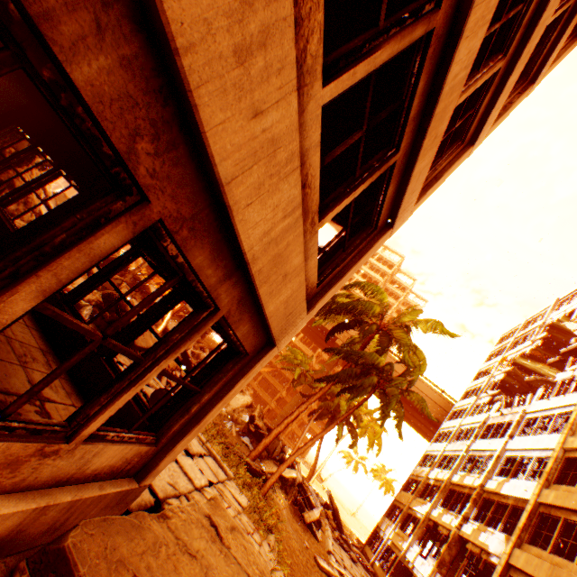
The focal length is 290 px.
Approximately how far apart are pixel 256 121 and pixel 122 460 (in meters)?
3.56

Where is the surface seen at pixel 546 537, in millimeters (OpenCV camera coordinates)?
(14731, 14217, 16453)

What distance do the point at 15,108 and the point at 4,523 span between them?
10.5 m

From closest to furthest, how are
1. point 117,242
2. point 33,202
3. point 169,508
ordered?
point 117,242
point 169,508
point 33,202

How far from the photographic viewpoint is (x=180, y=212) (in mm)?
1768

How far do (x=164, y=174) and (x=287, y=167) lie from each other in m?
0.86

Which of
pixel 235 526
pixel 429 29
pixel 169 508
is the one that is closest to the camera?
pixel 429 29

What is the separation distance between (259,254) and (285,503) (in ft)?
54.8

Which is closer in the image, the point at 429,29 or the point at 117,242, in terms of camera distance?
the point at 117,242

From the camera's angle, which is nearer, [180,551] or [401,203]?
[180,551]

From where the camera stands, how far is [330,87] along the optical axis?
2.09 meters

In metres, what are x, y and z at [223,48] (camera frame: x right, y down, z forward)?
(-0.28, -1.05, 1.26)

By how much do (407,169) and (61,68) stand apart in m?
4.19

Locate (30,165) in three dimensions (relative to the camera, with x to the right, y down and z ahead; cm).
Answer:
(-896, -427, 1001)

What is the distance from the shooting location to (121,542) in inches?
96.1

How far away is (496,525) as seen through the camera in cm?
2080

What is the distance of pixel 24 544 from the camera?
2428 millimetres

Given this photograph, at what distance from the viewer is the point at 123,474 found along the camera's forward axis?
11.0 feet

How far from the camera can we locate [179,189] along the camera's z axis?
167 cm

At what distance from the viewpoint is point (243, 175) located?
1.79 m

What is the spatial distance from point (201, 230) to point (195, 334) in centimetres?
114

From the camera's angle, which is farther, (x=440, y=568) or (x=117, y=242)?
(x=440, y=568)

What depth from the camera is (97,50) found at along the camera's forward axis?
1066 millimetres
